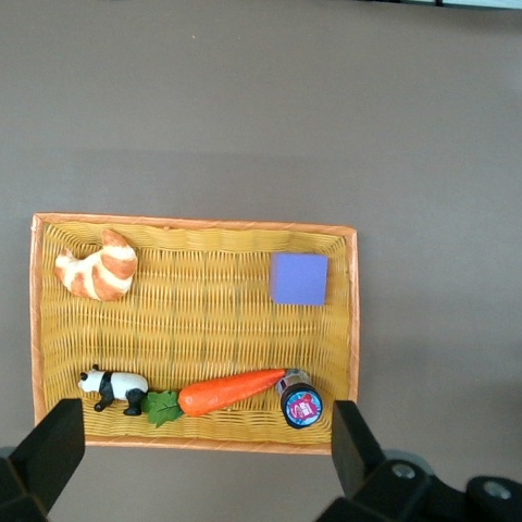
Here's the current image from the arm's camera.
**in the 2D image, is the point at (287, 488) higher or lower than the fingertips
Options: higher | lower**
lower

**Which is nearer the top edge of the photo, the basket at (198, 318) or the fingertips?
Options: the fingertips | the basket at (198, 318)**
the basket at (198, 318)

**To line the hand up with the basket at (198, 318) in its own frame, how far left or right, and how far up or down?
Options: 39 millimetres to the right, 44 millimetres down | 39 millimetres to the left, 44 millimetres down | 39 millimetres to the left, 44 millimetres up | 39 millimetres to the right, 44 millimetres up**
39 millimetres to the left, 44 millimetres down

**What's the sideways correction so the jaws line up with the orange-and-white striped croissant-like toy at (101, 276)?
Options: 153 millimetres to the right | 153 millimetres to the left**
153 millimetres to the left

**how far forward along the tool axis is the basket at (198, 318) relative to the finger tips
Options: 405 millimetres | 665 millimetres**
405 millimetres

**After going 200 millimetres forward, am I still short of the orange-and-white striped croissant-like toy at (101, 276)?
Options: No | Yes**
Yes

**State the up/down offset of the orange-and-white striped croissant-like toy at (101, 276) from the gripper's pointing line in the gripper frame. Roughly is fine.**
18 millimetres up

